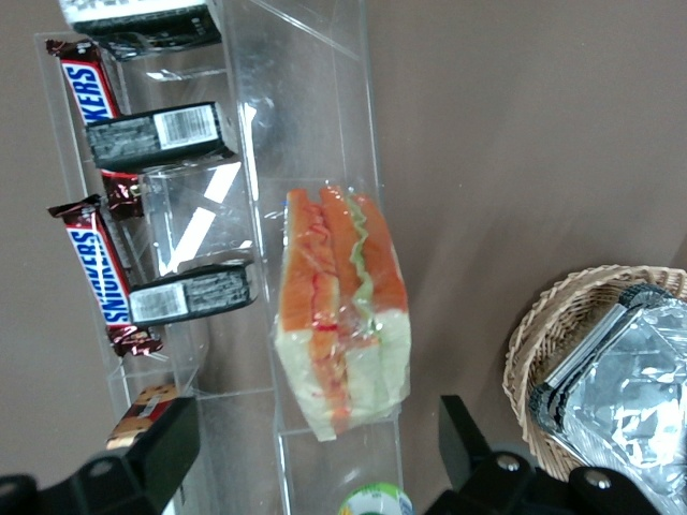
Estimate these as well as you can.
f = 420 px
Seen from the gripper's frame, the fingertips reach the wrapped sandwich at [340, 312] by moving 0.7 centimetres right, 3.4 centimetres up and 0.3 centimetres back.
